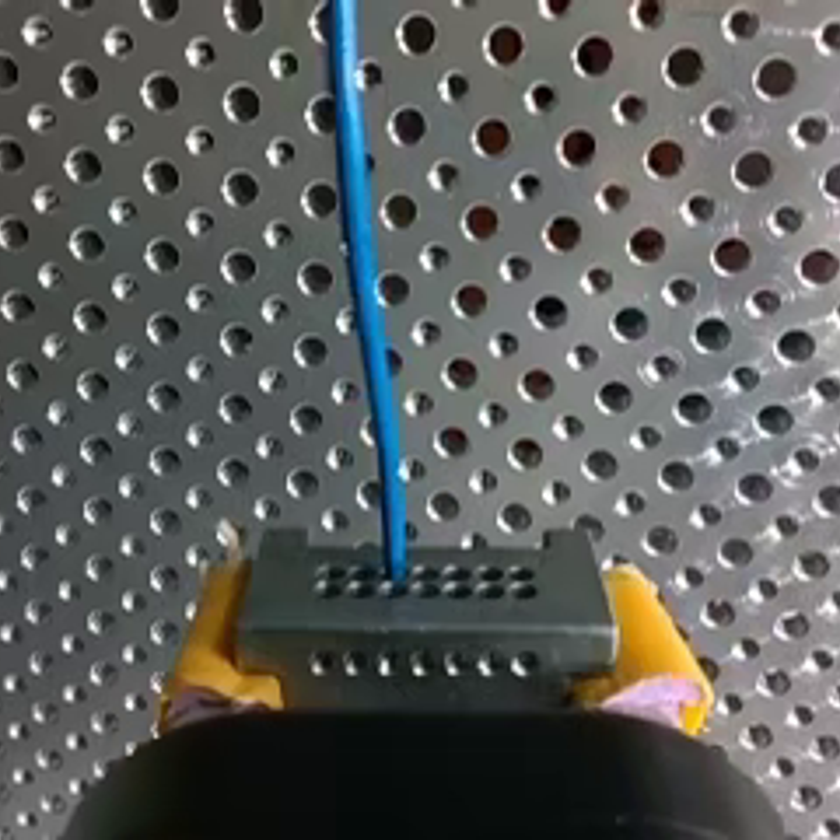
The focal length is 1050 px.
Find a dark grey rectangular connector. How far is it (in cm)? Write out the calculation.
Pixel: (470, 638)
Endpoints: (239, 621), (610, 621)
Apparent span = 610 - 239 = 371 px
Physical span ≈ 4.0 cm
Depth = focal length × physical span / apparent span = 1050 × 4.0 / 371 = 11.3 cm
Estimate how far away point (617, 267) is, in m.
0.257
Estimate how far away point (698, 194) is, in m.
0.247
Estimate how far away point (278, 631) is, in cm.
11.4
